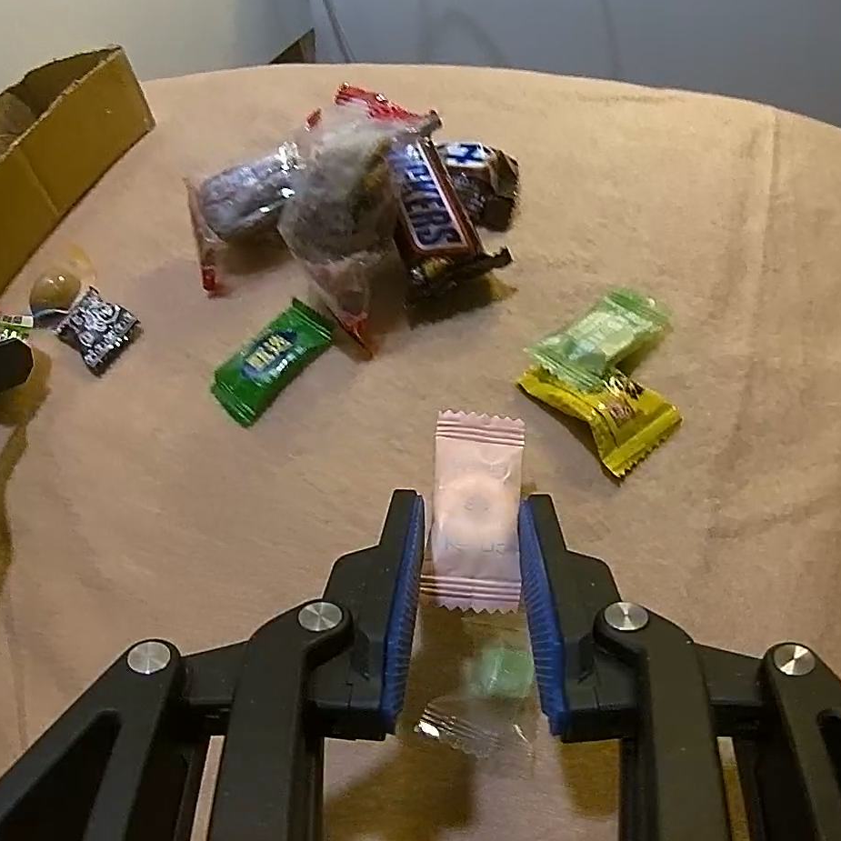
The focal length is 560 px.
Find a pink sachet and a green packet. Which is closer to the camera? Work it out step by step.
Pink sachet: pixel (478, 447), depth ~ 12.9 cm
Green packet: pixel (256, 374), depth ~ 17.8 cm
Comparison: 12.9 < 17.8
Closer to the camera: pink sachet
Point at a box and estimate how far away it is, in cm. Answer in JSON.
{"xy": [24, 160], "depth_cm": 22.2}
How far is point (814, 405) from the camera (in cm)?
15.1
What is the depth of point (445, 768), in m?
0.110
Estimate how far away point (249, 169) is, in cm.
19.9
